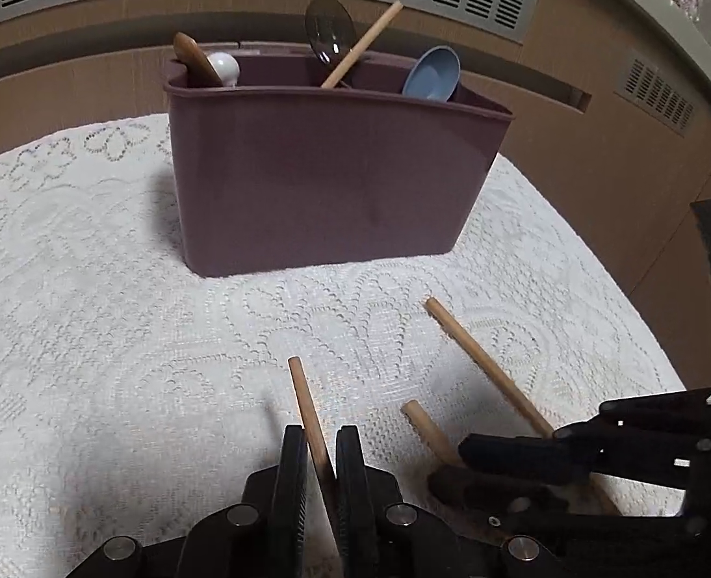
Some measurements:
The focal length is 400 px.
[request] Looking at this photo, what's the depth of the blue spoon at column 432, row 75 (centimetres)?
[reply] 24.1cm
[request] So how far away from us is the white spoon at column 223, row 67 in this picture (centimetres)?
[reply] 17.9cm
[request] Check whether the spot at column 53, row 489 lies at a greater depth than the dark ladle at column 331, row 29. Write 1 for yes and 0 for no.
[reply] 0
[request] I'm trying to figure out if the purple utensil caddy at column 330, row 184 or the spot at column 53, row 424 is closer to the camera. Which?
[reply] the spot at column 53, row 424
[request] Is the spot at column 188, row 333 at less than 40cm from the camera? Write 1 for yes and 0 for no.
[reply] 1
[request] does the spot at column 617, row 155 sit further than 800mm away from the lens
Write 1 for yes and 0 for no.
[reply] 0
